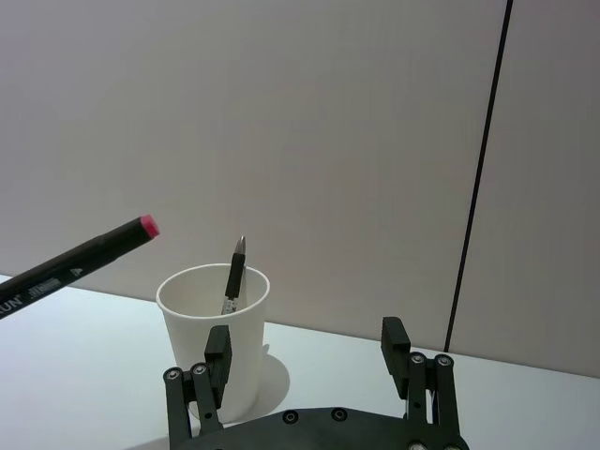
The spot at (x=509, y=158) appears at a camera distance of thirty-two centimetres.
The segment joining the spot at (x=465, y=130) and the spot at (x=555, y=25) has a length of ten centimetres.
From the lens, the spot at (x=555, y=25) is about twenty-eight centimetres away.
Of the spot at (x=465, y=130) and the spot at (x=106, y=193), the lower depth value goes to the spot at (x=465, y=130).
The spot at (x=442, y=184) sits thirty-four centimetres from the camera.
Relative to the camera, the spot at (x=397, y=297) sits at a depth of thirty-nine centimetres.
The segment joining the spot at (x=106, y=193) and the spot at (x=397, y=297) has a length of thirty-seven centimetres.
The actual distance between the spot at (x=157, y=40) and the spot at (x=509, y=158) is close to thirty-six centimetres.
